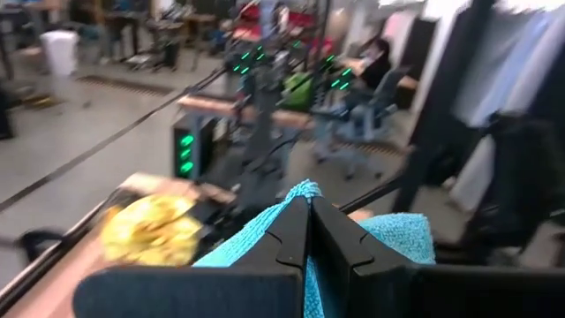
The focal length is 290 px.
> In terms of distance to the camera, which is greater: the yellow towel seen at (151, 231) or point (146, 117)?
point (146, 117)
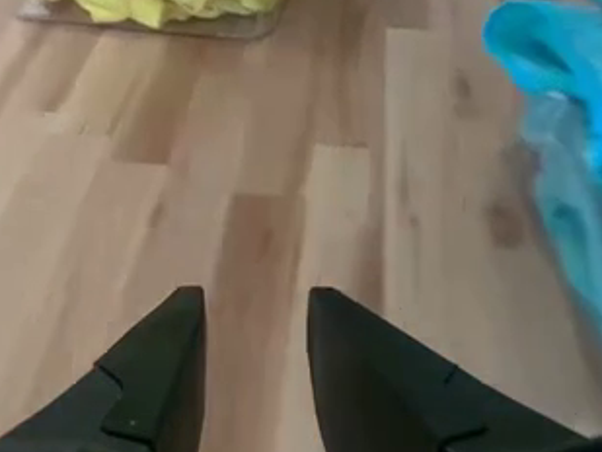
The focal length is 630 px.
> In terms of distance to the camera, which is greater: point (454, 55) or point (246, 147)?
point (454, 55)
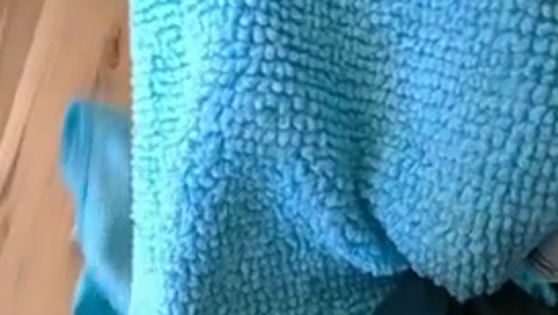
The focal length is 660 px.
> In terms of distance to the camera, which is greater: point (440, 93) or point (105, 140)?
point (105, 140)
